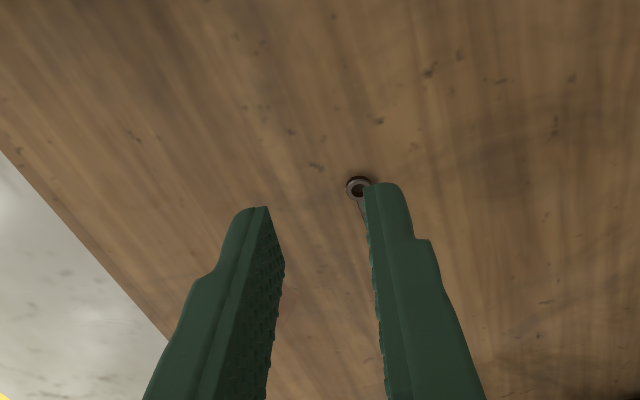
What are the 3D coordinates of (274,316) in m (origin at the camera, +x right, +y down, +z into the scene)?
(-0.012, 0.030, 0.114)

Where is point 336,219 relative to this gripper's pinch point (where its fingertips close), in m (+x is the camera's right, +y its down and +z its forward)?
(0.011, 0.013, 0.186)

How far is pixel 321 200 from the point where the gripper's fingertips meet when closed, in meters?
0.176

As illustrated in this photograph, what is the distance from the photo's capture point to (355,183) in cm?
30.6

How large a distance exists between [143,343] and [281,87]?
1.796 meters

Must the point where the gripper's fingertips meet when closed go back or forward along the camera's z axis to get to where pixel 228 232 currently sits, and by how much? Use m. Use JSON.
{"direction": "back", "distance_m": 0.025}

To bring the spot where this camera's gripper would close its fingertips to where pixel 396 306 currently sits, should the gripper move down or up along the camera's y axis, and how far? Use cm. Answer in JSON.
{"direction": "down", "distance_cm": 1.8}

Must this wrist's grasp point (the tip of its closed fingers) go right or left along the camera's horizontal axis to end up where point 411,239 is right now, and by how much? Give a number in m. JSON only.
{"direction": "right", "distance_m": 0.019}

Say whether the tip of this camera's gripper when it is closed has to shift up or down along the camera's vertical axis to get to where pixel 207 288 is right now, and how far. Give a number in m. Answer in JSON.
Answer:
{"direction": "down", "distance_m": 0.018}

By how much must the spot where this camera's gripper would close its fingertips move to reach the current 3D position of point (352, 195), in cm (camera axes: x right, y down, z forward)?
(2.2, -0.5, 16.6)

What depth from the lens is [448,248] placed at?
1.151ft

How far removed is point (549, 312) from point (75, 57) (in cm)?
41.6

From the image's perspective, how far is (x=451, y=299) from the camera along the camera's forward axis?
38.6 cm

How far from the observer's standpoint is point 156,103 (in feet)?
0.907

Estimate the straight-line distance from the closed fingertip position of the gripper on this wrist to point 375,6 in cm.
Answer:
14.9

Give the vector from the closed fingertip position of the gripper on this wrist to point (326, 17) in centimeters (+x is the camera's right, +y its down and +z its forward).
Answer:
(0.3, -10.3, 10.1)

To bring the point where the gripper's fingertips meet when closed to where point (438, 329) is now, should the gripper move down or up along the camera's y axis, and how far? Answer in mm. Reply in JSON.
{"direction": "down", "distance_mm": 19}

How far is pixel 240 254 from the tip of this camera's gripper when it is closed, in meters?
0.044

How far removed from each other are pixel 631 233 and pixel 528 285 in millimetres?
86

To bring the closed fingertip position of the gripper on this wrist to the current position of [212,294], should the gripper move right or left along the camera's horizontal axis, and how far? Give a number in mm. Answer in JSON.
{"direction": "left", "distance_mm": 24}
